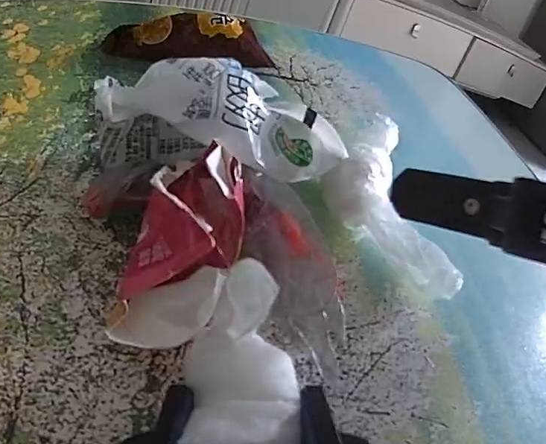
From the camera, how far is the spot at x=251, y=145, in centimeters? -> about 17.0 cm
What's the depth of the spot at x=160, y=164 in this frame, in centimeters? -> about 17.0 cm
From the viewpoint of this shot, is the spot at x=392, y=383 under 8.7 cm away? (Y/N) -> N
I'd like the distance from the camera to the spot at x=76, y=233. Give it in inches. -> about 6.4 in
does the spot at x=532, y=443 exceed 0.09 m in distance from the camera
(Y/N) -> Y
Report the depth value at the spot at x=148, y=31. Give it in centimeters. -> about 26.9 cm
